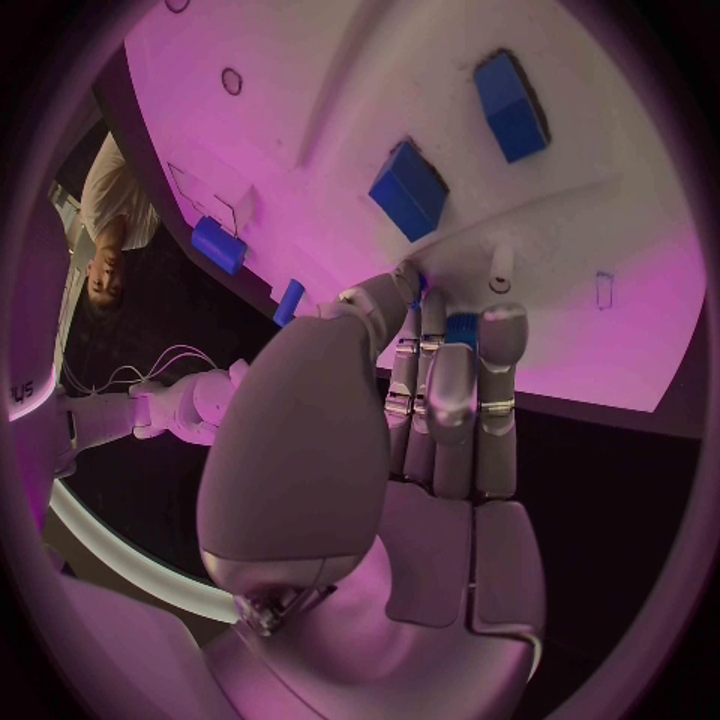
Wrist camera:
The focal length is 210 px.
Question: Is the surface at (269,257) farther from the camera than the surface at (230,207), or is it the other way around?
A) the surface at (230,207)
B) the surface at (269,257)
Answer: B

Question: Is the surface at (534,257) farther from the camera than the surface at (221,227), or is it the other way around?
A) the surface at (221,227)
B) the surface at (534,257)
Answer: A

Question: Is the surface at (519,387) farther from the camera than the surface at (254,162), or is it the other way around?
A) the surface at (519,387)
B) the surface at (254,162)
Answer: A

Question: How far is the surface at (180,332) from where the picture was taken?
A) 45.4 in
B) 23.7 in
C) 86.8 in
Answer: B

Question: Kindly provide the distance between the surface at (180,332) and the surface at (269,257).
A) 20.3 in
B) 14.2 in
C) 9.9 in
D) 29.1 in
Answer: D

